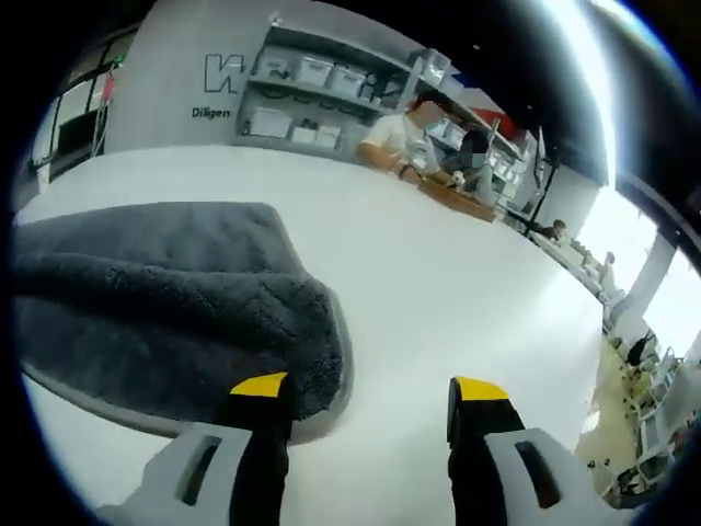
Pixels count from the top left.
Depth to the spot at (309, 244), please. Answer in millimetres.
267 mm
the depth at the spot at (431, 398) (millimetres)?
140 mm
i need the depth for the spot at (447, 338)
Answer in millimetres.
200 mm
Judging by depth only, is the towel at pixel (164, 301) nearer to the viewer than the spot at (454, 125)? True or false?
true
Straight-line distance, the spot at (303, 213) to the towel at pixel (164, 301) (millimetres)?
264 mm
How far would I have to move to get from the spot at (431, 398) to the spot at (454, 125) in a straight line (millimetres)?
3159 mm
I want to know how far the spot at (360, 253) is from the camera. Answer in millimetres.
287 mm
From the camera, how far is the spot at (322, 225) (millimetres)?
325 mm
